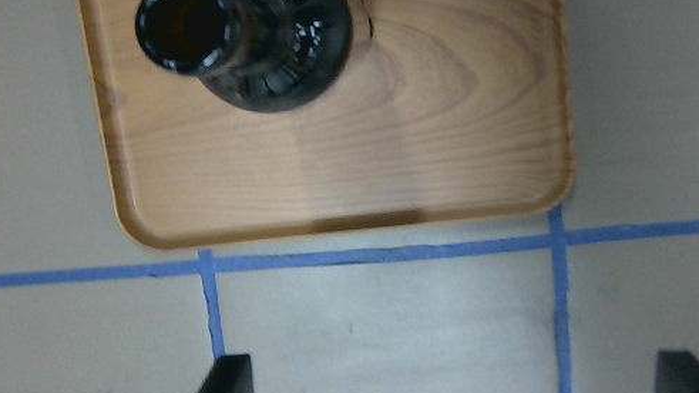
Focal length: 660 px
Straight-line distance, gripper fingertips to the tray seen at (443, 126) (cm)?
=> 28.5cm
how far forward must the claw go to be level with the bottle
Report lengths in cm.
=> 7.3cm
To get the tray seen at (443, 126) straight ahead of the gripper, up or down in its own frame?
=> up
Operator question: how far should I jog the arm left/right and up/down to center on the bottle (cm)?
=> 5.7cm to the left, then 8.5cm up
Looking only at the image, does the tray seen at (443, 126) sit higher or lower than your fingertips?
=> higher
